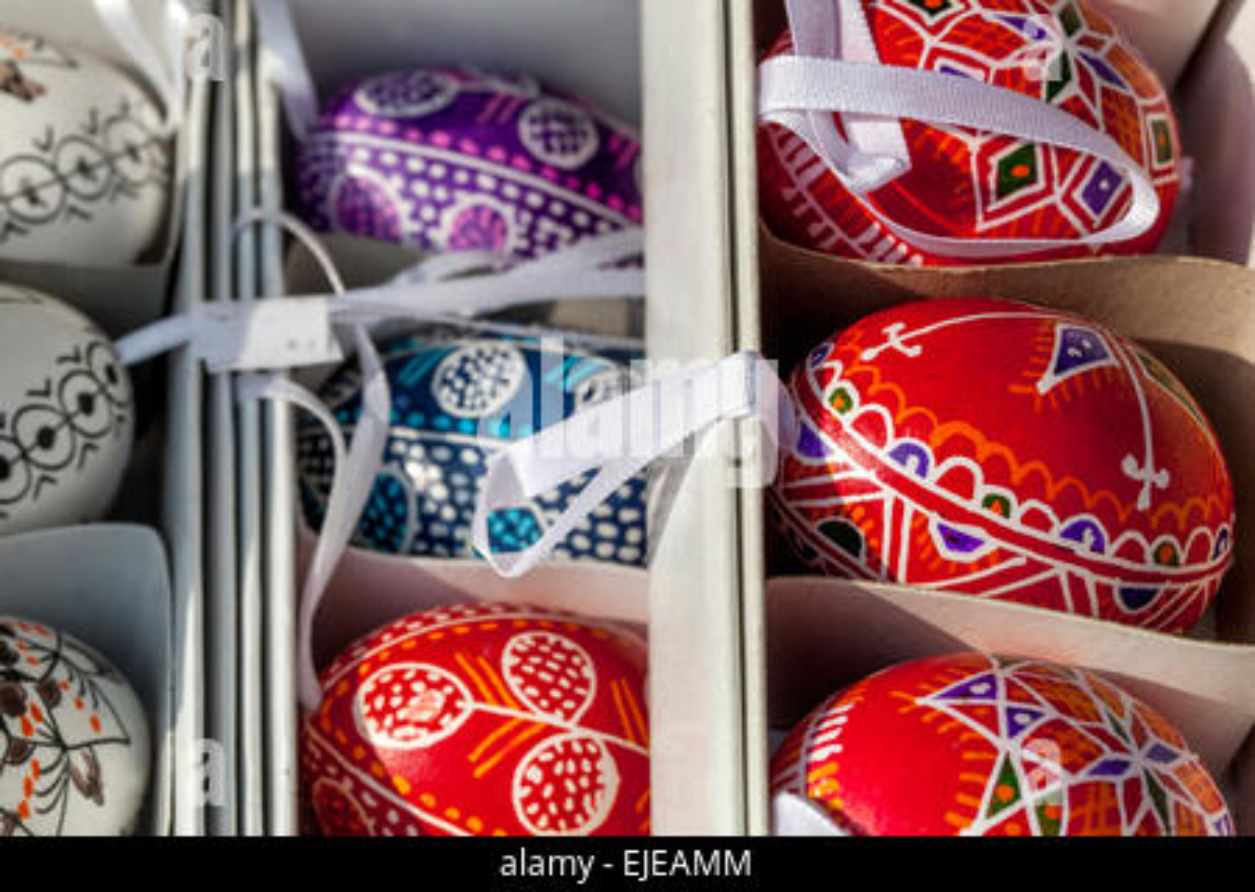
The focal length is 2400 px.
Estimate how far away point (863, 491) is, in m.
0.284
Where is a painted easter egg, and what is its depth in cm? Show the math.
Location: (1008, 466)
Edges: (796, 405), (1231, 517)
Span in the image = √((1231 - 796)² + (517 - 405)²) = 449 px
True span ≈ 5.3 cm
Depth = focal length · true span / span in the image = 2400 · 5.3 / 449 = 28.3 cm
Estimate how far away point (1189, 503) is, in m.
0.284
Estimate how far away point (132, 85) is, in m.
0.339
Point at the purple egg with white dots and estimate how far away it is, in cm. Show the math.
Location: (467, 165)
Edges: (297, 157), (640, 174)
Span in the image = √((640 - 297)² + (174 - 157)²) = 343 px
True span ≈ 4.9 cm
Depth = focal length · true span / span in the image = 2400 · 4.9 / 343 = 34.3 cm
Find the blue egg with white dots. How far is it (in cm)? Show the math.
Location: (464, 439)
Edges: (299, 441), (642, 475)
Span in the image = √((642 - 299)² + (475 - 441)²) = 345 px
True span ≈ 4.7 cm
Depth = focal length · true span / span in the image = 2400 · 4.7 / 345 = 32.7 cm
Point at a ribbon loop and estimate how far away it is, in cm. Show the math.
Location: (623, 447)
Edges: (472, 522), (773, 372)
Span in the image = √((773 - 472)² + (522 - 372)²) = 336 px
True span ≈ 4.0 cm
Depth = focal length · true span / span in the image = 2400 · 4.0 / 336 = 28.6 cm
